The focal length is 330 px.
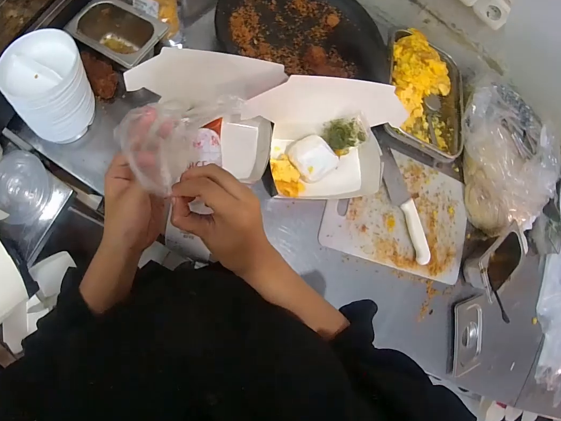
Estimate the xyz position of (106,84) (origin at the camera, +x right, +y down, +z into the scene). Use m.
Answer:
(-0.309, -0.229, 0.504)

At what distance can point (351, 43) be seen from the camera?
24.98 inches

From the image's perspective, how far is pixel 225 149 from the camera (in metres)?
0.567

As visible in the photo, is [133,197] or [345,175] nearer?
[133,197]

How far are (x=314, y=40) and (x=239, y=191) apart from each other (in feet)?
1.565

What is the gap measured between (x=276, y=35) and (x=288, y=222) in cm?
36.5

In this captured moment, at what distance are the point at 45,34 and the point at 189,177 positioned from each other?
0.351m

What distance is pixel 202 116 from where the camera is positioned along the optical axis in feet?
1.054

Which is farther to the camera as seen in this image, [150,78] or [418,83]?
[418,83]

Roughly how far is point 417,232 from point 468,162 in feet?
0.744

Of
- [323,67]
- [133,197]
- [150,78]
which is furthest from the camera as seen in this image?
[323,67]

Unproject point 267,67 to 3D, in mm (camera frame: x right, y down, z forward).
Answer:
(-12, -202, 437)

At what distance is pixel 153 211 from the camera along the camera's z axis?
30.9 cm

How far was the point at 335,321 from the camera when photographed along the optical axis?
1.200 feet

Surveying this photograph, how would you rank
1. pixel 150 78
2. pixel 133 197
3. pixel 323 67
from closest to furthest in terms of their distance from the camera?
pixel 133 197 → pixel 150 78 → pixel 323 67

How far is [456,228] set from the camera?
67.9 centimetres

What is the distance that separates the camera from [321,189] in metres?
0.592

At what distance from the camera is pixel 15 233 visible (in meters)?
0.424

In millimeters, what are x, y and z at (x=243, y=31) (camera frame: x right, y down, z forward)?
(-57, -335, 552)

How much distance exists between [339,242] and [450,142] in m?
0.355

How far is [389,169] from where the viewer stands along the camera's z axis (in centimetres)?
64.1

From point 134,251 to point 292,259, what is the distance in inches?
12.44
